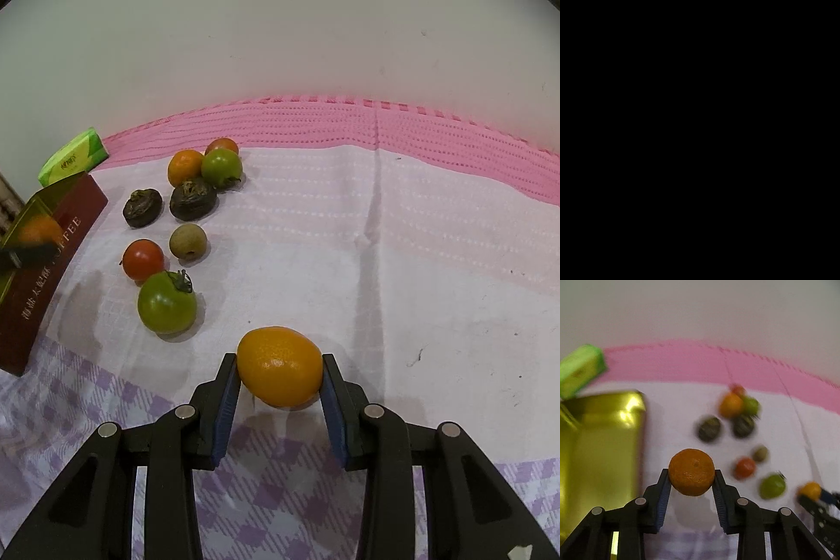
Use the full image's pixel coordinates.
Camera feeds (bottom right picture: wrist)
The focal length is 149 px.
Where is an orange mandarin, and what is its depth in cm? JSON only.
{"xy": [691, 472], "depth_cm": 10.2}
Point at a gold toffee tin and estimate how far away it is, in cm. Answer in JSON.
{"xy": [589, 464], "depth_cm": 17.9}
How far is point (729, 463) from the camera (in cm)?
20.1
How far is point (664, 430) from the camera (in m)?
0.218
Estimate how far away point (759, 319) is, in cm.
25.9
